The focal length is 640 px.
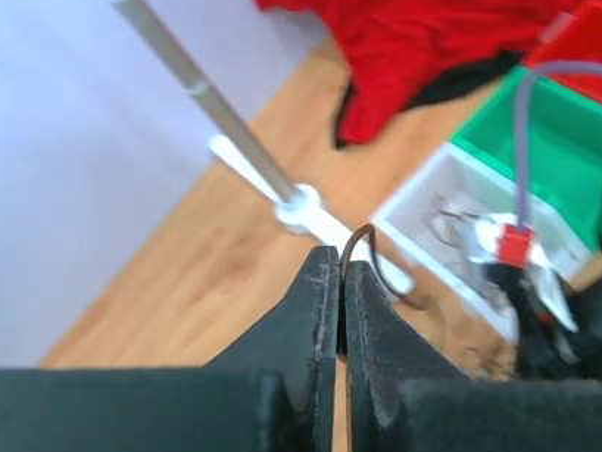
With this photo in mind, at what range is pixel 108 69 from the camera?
74.1 cm

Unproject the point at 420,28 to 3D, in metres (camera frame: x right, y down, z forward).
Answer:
(0.153, -0.252, 0.789)

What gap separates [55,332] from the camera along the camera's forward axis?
33.59 inches

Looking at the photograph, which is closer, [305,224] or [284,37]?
[305,224]

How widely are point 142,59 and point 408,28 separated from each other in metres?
0.333

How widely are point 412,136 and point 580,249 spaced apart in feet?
0.886

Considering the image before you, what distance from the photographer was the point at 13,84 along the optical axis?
0.677 metres

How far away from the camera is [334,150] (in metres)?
0.830

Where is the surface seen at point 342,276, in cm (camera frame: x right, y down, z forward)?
(0.8, 1.0, 12.6)

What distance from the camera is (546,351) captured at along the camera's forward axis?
0.374 m

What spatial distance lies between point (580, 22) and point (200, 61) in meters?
0.465

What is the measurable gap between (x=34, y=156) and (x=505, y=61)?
22.29 inches

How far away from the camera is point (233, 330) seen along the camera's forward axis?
759 millimetres

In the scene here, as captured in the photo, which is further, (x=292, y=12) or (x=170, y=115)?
(x=292, y=12)

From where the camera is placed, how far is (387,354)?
0.284ft

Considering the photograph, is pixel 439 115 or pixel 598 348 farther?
pixel 439 115

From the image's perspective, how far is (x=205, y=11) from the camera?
79.1 centimetres

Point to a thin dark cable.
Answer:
(370, 237)
